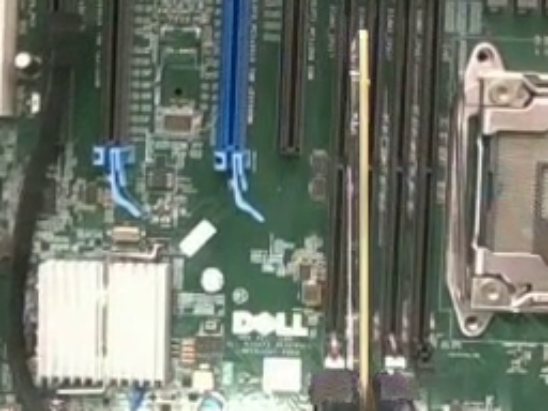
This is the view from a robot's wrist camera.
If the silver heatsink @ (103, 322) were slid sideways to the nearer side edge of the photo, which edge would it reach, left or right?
left
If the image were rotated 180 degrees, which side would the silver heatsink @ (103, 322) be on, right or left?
right
